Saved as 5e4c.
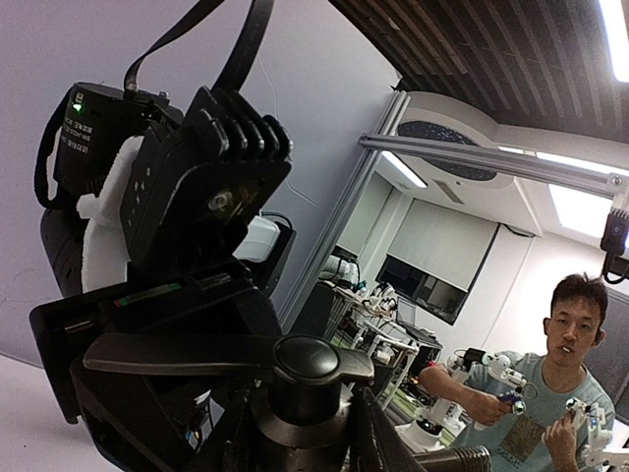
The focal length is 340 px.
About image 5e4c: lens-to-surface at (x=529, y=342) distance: 11.7 ft
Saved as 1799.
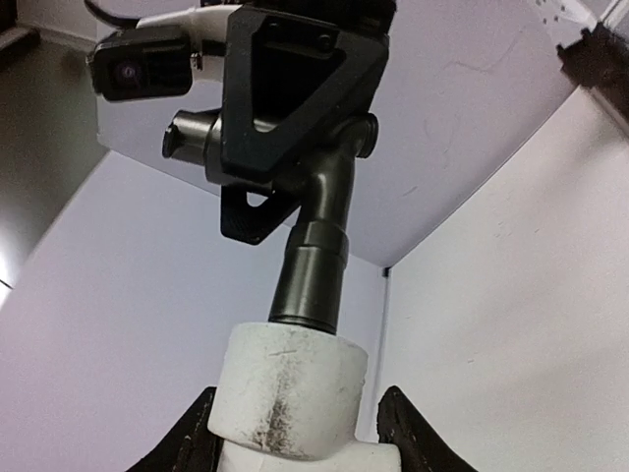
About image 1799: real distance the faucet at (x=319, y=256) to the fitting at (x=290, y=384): 0.1 ft
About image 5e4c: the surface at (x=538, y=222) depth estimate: 12.8 ft
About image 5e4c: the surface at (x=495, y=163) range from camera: 1.6 ft
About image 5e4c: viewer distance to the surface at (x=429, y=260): 17.6 ft
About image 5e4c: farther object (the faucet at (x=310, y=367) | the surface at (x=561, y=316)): The surface at (x=561, y=316)
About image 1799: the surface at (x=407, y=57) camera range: 1.8 ft
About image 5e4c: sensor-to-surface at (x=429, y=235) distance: 18.2 ft
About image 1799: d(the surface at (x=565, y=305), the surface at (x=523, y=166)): 1.0 ft
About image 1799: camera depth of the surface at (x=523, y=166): 1.8 ft
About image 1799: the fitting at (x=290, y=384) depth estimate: 0.2 ft
